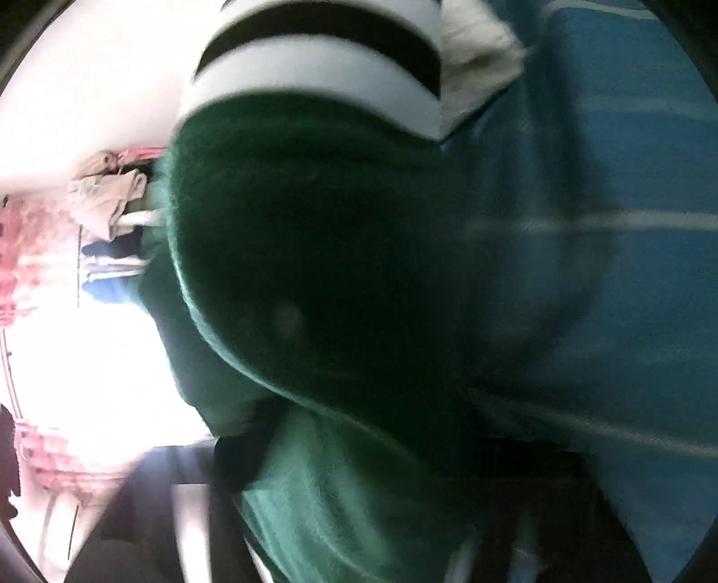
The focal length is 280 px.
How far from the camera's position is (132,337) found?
1398mm

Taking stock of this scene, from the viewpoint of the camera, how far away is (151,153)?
92.7 cm

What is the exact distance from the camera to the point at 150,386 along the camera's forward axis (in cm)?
153.2
